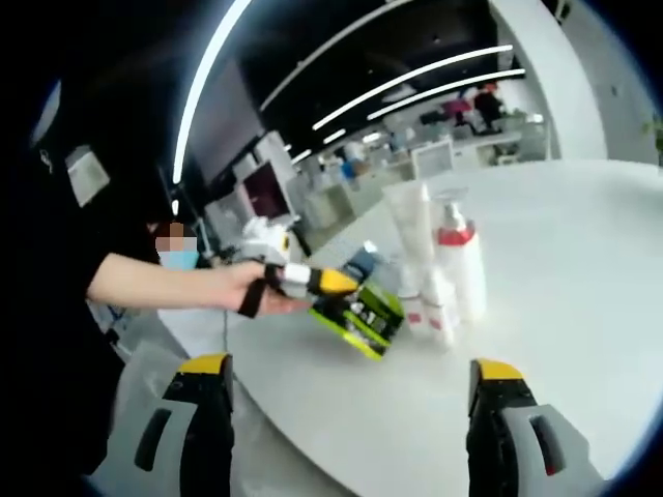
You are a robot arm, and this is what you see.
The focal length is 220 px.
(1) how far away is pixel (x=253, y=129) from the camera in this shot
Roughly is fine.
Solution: 53 cm
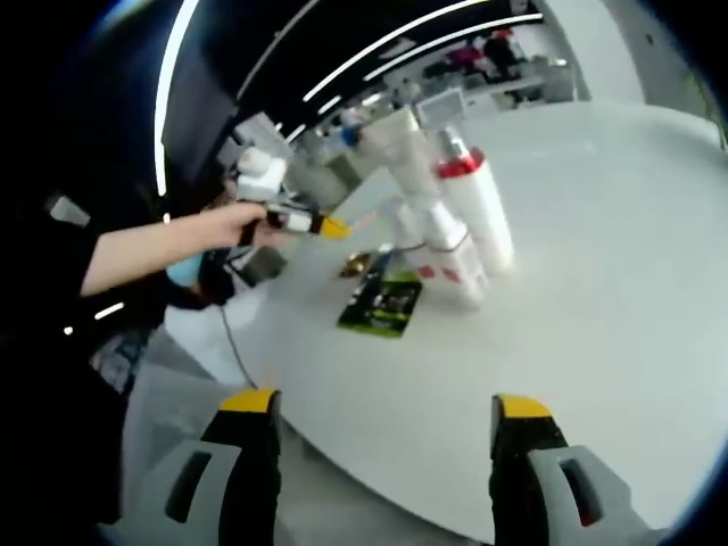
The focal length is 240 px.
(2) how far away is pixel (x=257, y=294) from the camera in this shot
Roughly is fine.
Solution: 60 cm
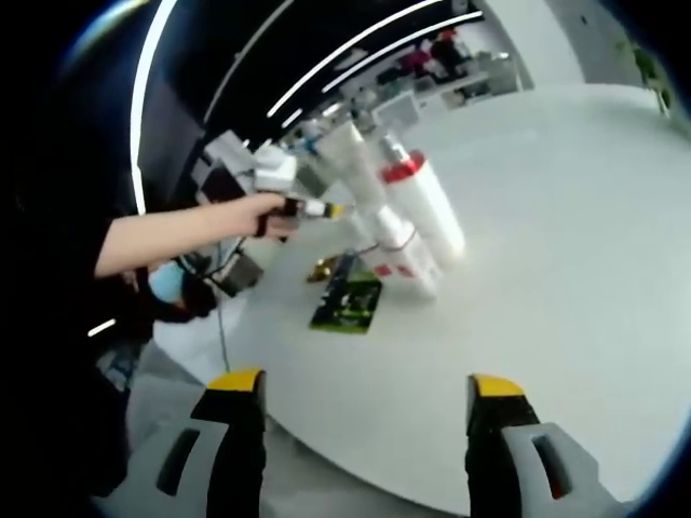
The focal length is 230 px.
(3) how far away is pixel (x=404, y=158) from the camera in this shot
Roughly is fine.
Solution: 18 cm
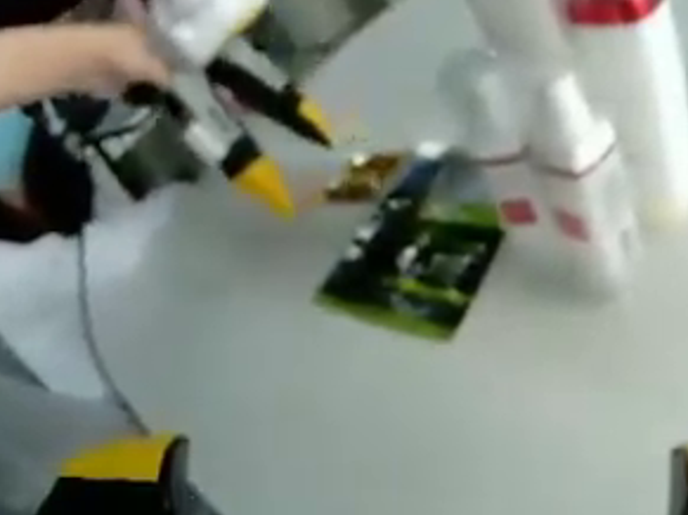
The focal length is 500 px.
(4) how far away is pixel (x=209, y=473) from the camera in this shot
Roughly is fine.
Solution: 27 cm
